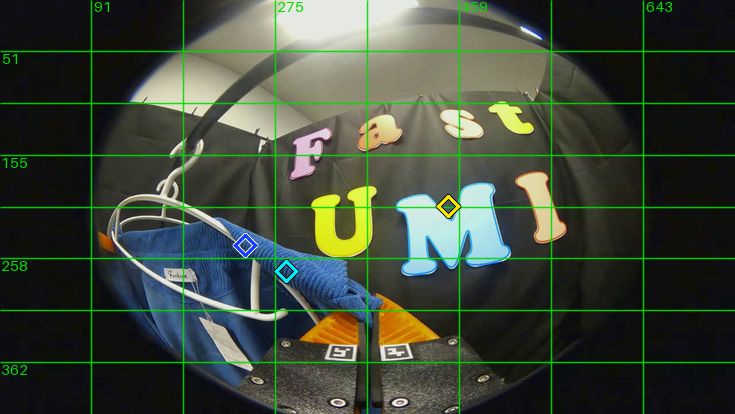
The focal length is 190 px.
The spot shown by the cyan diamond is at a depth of 12.0 centimetres.
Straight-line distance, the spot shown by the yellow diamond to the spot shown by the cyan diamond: 56.4 centimetres.
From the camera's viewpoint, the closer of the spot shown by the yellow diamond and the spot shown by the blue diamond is the spot shown by the blue diamond.
